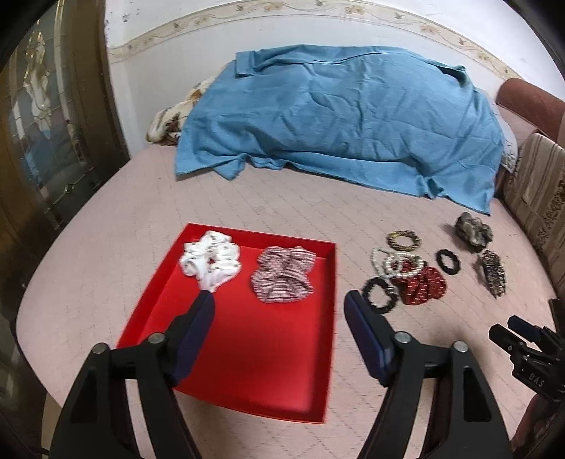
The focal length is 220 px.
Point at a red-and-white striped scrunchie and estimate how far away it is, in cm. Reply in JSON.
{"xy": [283, 279], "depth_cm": 26.6}
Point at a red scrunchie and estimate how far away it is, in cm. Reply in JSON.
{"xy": [422, 286], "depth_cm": 25.7}
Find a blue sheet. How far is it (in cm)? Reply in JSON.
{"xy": [335, 117], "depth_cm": 44.8}
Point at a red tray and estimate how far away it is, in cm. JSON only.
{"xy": [247, 346], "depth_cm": 22.4}
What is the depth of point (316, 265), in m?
0.312
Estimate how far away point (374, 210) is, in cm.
41.0
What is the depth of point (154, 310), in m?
0.246
